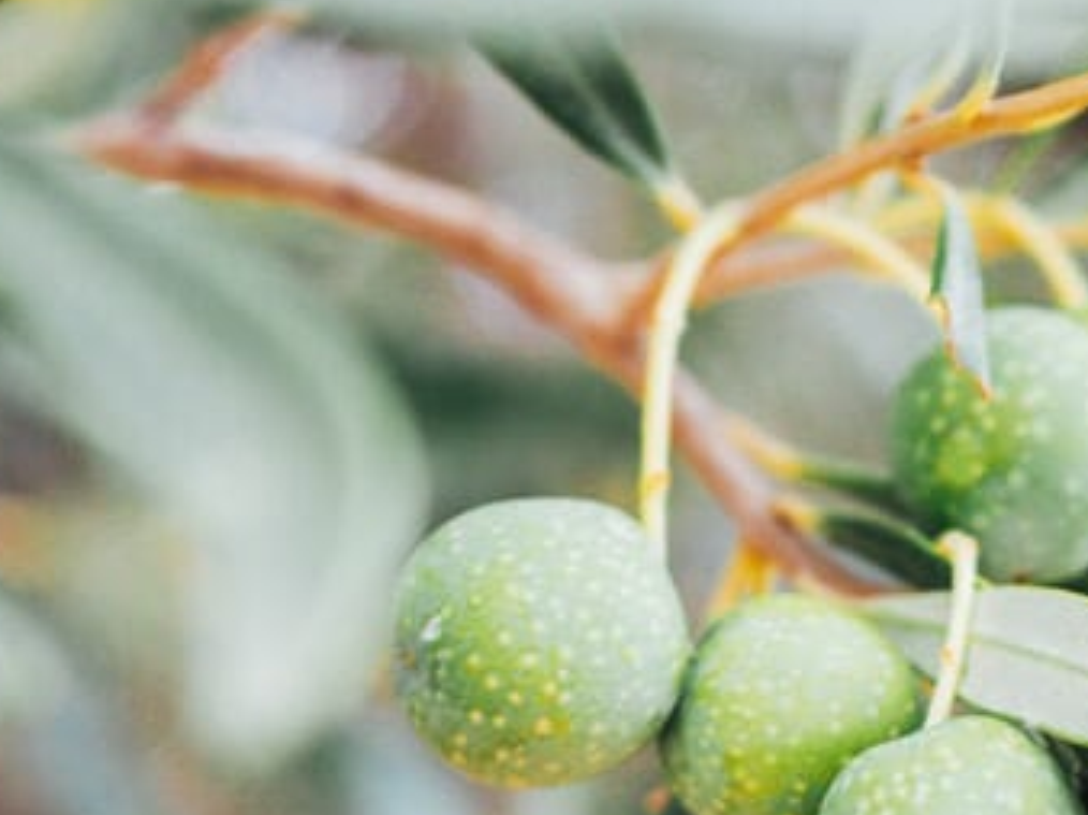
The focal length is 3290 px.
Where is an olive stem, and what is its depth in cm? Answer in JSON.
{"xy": [667, 362], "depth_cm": 19.9}
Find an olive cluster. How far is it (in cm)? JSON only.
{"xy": [873, 777], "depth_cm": 18.1}
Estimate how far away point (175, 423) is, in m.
0.127
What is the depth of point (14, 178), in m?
0.137
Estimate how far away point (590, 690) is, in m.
0.188
